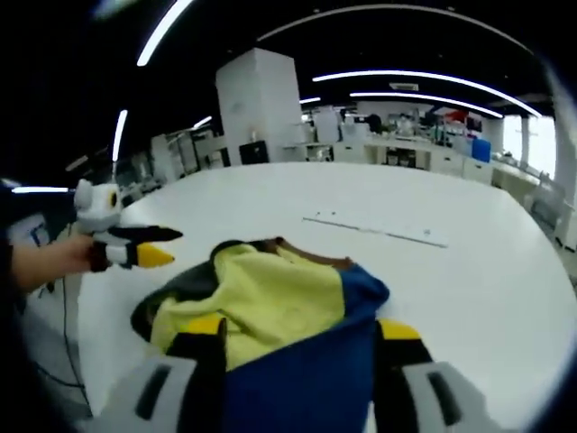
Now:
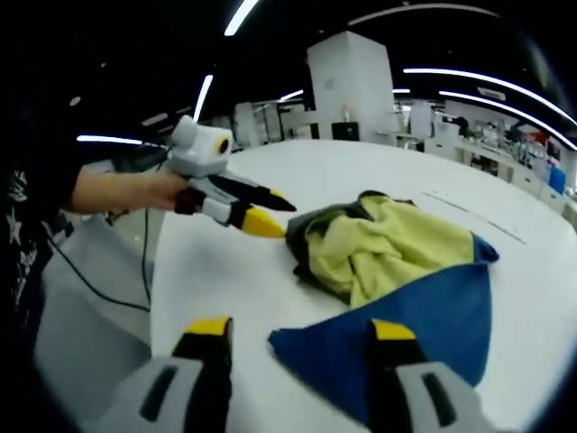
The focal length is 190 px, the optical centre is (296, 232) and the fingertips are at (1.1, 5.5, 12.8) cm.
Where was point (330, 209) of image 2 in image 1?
[165, 289]
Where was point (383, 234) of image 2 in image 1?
[211, 310]
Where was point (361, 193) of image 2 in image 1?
[216, 247]
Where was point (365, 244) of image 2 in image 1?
[185, 329]
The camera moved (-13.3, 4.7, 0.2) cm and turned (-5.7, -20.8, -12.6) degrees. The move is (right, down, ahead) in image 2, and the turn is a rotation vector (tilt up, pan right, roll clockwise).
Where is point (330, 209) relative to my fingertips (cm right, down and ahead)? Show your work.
Same point in image 1: (165, 289)
Lens distortion: too large to triangulate
Depth ≈ 21.8 cm
Right of the camera = (x − centre x) × depth / focal length = (330 − 296) × 21.8 / 190 = 3.9 cm
Down from the camera = (y − centre y) × depth / focal length = (209 − 232) × 21.8 / 190 = -2.6 cm
Offset = (right, down, depth) − fingertips = (3.9, -2.6, 21.8) − (1.1, 5.5, 12.8) = (2.8, -8.1, 9.0) cm
Would the fingertips close on that exact spot? no
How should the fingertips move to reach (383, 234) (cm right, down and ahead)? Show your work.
Same point in image 1: (211, 310)
Lens distortion: too large to triangulate
Depth ≈ 19.9 cm
Right of the camera ≈ 9.9 cm
Down from the camera ≈ 0.2 cm
Offset = (right, down, depth) − fingertips = (9.9, 0.2, 19.9) − (1.1, 5.5, 12.8) = (8.8, -5.3, 7.1) cm
Would the fingertips close on that exact spot? no
